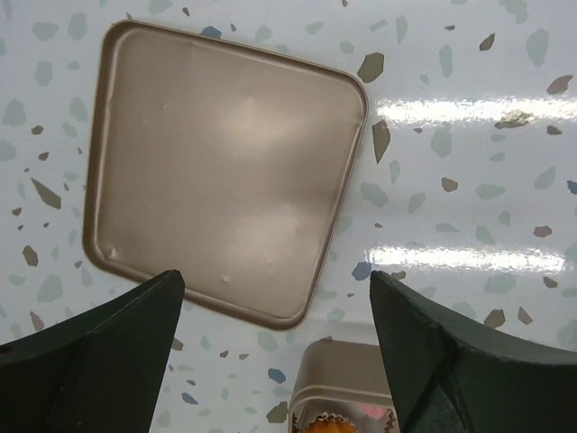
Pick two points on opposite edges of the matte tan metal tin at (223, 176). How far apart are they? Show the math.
Actual size ≈ 19.0 cm
Edges: (92, 139), (337, 209)
Apparent size = sqrt((337 - 92)^2 + (209 - 139)^2) = 255 px
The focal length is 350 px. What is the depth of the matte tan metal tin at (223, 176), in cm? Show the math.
Distance from the camera = focal length * actual size / apparent size = 350 * 19.0 / 255 = 26.1 cm
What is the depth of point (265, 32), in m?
0.225
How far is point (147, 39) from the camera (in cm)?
24.0
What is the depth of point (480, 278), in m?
0.235
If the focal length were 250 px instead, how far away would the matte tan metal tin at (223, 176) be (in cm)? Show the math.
Distance from the camera = focal length * actual size / apparent size = 250 * 19.0 / 255 = 18.6 cm
